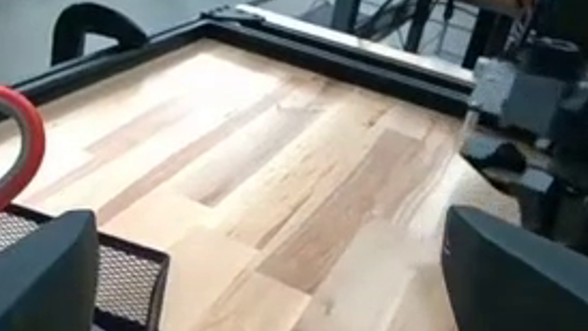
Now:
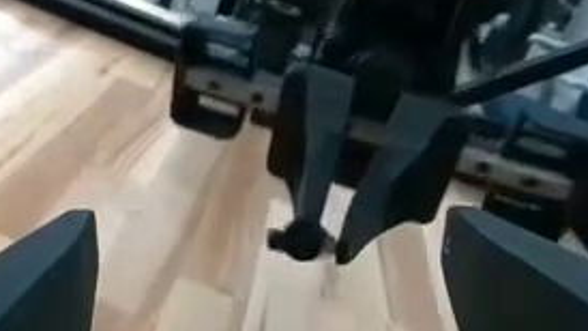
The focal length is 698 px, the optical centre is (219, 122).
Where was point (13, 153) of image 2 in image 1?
[296, 209]
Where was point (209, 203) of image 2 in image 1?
hidden
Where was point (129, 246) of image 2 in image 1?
[419, 302]
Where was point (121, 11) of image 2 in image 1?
[381, 64]
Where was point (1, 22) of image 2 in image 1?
[268, 84]
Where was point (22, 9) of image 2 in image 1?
[285, 70]
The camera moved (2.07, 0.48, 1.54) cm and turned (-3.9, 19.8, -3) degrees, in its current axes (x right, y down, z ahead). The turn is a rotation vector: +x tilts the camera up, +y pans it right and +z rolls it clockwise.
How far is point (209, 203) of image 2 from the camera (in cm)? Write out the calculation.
In image 1: hidden, so can't triangulate
Depth by eye ≈ 51.0 cm
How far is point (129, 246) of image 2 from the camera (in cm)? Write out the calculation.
In image 1: (419, 302)
Lens distortion: small
With the camera's turn undone = (419, 302) rotated by (3.9, -19.8, 3) degrees = (164, 250)
Disparity in x = 164 - 129 = 35 px
Pixels from centre = 164 - 219 = -55 px
Depth = (focal length · move right - pixels from centre · move ahead) / disparity = (698 · 2.07 - (-55) · 1.54) / 35 = (1444.86 - (-84.7)) / 35 = 1529.56 / 35 = 43.7 cm
